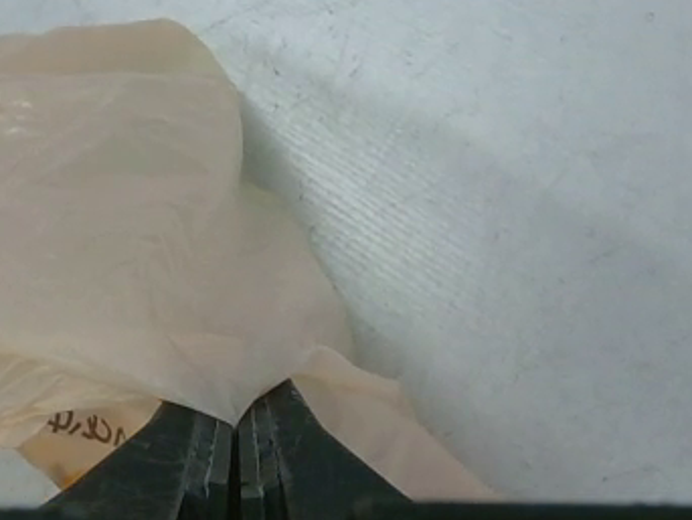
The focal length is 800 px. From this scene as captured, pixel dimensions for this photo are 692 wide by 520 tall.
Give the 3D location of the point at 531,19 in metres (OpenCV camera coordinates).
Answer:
(0.087, -0.114, 0.393)

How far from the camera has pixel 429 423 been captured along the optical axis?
0.38 meters

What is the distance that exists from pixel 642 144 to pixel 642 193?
23 mm

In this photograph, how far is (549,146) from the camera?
0.39 metres

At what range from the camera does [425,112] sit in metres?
0.39

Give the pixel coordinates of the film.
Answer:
(1, 247)

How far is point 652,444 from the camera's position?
14.78 inches

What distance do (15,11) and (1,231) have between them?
0.30 m

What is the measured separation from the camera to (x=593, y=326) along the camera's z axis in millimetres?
381

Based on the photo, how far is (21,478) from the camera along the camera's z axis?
0.33 m

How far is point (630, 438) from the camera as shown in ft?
1.23

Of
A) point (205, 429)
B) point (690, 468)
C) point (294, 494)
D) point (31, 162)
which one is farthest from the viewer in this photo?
point (690, 468)

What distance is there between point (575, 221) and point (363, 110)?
4.42 inches

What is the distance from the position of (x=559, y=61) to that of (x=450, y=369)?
6.04 inches

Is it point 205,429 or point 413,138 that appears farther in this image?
point 413,138

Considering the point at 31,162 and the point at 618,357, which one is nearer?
the point at 31,162

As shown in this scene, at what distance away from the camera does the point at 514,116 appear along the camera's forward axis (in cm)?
39.0

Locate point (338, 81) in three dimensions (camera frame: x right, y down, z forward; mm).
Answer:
(-4, -88, 396)
